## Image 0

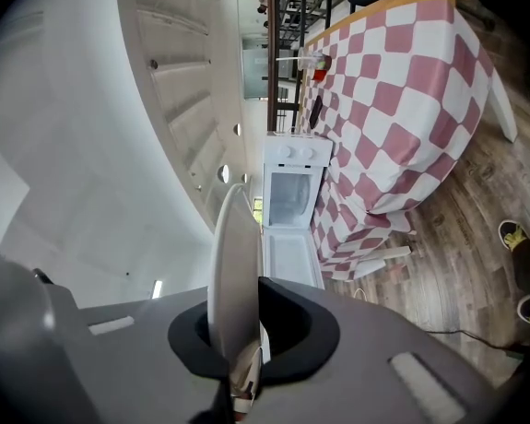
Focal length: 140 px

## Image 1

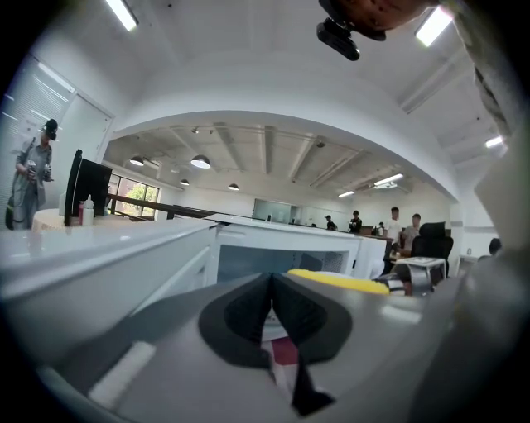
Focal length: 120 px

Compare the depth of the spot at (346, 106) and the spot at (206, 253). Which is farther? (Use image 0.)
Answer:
The spot at (206, 253).
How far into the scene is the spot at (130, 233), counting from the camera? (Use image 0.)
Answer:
193.2 cm.
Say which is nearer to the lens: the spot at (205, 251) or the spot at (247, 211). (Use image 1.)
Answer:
The spot at (205, 251).
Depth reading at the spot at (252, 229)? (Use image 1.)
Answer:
17.6 cm.
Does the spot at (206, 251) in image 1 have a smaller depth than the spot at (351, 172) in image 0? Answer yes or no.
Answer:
Yes.
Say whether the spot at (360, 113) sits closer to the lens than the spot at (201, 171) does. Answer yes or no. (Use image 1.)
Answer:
Yes.
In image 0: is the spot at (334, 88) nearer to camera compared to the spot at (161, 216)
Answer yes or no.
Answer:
Yes.
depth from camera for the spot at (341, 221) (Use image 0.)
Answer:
41.2 cm.
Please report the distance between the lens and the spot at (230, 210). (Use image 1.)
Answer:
447.8 cm.
